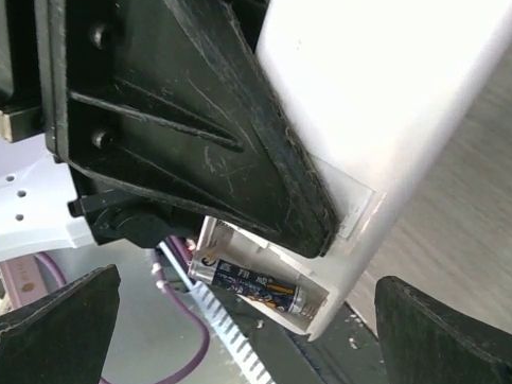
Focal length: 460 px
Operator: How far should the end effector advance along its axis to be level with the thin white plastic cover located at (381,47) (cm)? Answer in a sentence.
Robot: Looking down the gripper's axis, the fingertips are behind the thin white plastic cover located at (381,47) by 1.4 centimetres.
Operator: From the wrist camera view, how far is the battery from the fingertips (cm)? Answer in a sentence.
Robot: From the end effector fingertips to the battery it is 1.1 centimetres.
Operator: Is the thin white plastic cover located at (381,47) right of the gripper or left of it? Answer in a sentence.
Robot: The lateral correction needed for the thin white plastic cover located at (381,47) is to the right.
